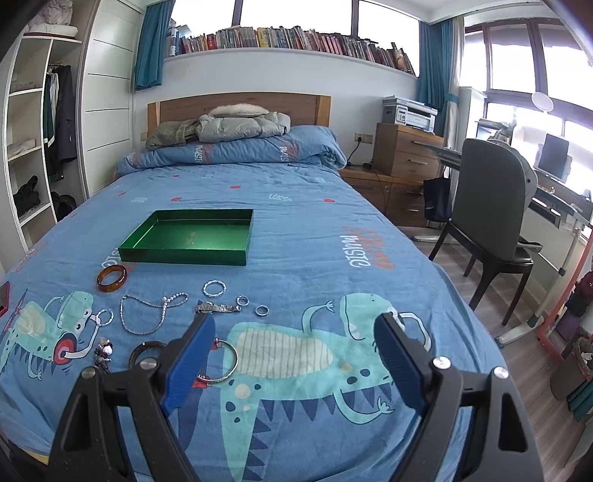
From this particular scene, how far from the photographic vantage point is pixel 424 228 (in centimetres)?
192.6

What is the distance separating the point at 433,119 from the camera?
5.118 ft

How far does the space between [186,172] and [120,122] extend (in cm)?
114.2

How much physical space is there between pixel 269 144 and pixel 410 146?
3.583 feet

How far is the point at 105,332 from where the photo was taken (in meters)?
0.268

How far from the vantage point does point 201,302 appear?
1.162 ft

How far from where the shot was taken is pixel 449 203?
1531mm

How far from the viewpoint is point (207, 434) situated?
18.2cm

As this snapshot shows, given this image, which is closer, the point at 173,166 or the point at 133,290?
the point at 133,290

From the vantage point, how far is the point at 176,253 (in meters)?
0.428

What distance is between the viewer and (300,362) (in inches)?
11.00

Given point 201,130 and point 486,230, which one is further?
point 201,130

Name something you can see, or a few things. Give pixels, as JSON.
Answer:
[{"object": "silver bangle", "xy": [226, 362]}]

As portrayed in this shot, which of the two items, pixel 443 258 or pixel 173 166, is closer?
pixel 173 166

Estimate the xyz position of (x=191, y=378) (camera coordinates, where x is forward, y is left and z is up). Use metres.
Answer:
(0.075, 0.042, -0.055)

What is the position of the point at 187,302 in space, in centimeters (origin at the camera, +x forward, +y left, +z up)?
(35.0, 18.2, -10.1)

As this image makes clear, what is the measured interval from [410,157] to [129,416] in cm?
203.6

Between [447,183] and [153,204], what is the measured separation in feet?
6.060
